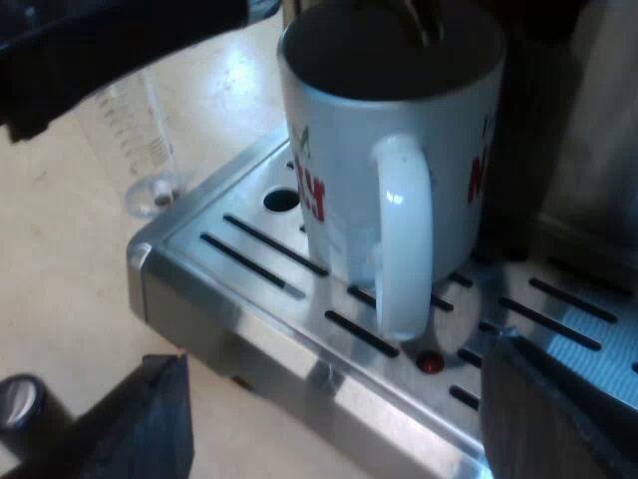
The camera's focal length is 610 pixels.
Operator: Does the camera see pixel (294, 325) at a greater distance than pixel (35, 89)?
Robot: yep
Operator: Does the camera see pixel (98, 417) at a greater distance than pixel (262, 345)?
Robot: nope
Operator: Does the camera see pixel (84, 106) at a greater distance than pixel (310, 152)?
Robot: yep
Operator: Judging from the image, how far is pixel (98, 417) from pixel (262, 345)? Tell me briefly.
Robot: 17.2 centimeters
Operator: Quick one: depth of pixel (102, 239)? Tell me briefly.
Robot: Roughly 37.6 centimeters.
